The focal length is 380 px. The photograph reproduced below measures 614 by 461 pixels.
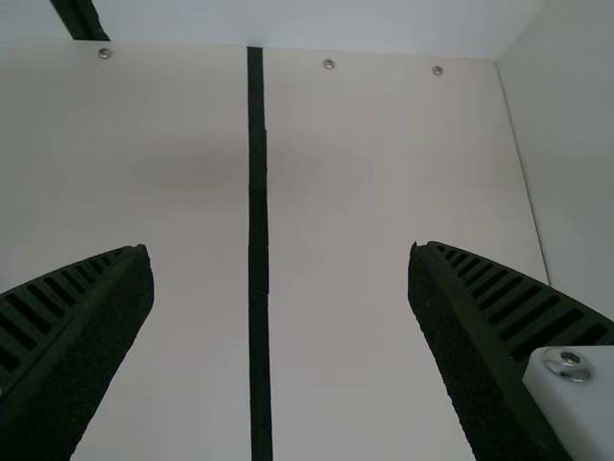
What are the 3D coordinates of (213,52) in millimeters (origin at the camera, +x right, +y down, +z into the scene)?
(-111, -209, 441)

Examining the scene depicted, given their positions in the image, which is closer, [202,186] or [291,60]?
[202,186]

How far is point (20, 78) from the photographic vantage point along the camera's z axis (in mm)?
400

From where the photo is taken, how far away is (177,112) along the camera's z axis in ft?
1.347

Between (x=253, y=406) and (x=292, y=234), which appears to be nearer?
(x=253, y=406)

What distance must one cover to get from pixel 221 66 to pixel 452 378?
438mm

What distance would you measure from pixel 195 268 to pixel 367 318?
0.174 metres

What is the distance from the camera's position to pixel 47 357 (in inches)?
2.70

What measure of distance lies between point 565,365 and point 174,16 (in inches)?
18.35

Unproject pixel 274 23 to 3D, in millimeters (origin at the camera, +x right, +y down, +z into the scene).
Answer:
(-37, -232, 422)

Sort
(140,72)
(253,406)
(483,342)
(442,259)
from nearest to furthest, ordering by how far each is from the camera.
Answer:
1. (483,342)
2. (442,259)
3. (253,406)
4. (140,72)

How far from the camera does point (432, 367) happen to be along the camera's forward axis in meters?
0.361

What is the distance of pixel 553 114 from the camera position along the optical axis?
40.3 cm

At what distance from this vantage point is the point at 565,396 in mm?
56

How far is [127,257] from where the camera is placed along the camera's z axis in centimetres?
10.3

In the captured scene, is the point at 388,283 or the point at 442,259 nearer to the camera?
the point at 442,259

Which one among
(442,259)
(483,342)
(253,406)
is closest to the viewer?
(483,342)

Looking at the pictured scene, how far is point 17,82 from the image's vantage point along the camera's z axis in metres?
0.398

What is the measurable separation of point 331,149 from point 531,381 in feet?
1.239

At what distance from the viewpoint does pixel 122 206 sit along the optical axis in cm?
37.1

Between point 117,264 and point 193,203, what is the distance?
0.956 ft

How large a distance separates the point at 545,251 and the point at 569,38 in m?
0.222

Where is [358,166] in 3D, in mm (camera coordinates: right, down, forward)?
(56, -70, 419)
